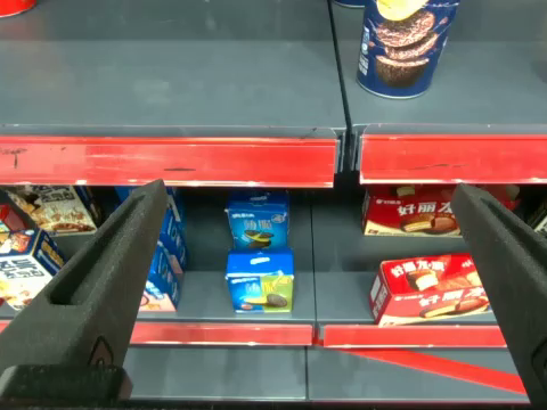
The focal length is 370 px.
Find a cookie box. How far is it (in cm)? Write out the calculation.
Location: (260, 269)
Edges: (227, 280), (293, 280)
Size in the image = 293 - 227 = 66 px
True size ~ 9.6 cm
Distance = focal length * true size / size in the image = 370 * 9.6 / 66 = 53.8 cm
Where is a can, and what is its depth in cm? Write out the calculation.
Location: (405, 23)
Edges: (362, 41), (441, 51)
Size in the image = sqrt((441 - 362)**2 + (51 - 41)**2) = 80 px
True size ~ 6.5 cm
Distance = focal length * true size / size in the image = 370 * 6.5 / 80 = 30.1 cm
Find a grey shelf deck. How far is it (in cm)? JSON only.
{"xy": [86, 67], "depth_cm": 35.8}
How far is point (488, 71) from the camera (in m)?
0.362
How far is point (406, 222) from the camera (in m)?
0.683
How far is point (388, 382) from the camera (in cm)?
84.2
